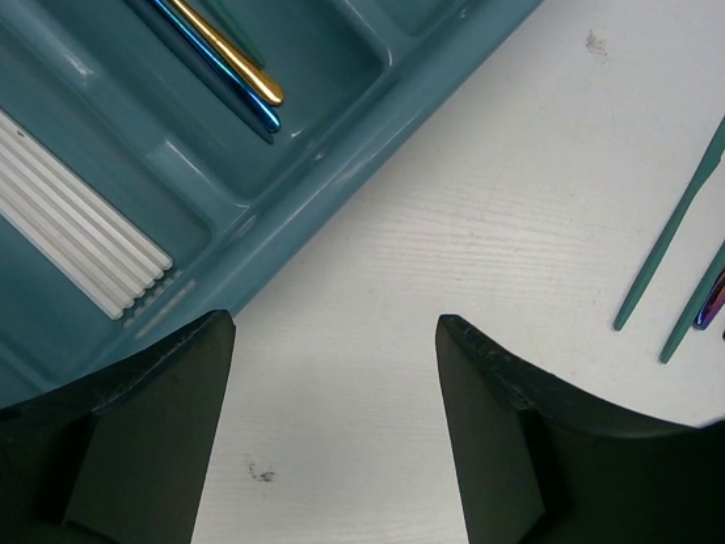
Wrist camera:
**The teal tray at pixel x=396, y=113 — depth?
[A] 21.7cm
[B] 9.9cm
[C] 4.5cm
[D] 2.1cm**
A

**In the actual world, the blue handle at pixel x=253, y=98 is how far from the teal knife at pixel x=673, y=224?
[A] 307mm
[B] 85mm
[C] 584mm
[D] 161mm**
A

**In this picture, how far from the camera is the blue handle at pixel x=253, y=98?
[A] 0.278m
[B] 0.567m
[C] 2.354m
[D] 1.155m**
A

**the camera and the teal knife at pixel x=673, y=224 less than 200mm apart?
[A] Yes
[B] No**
B

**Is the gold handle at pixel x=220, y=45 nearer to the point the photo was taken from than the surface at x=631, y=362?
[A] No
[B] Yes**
B

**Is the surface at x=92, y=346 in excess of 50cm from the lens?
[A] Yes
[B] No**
B

